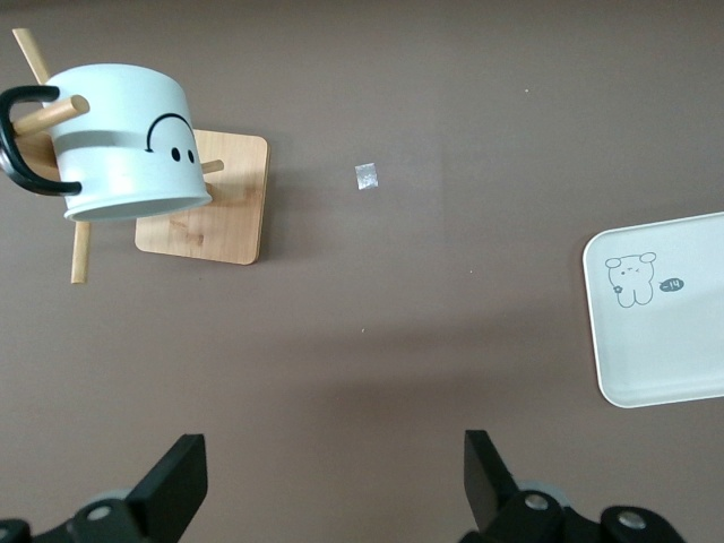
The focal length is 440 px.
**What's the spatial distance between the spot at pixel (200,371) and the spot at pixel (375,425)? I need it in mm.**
240 millimeters

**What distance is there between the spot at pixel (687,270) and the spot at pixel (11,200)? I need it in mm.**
869 millimeters

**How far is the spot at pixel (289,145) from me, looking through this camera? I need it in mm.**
551 millimeters

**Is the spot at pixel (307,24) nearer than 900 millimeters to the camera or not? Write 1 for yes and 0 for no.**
1

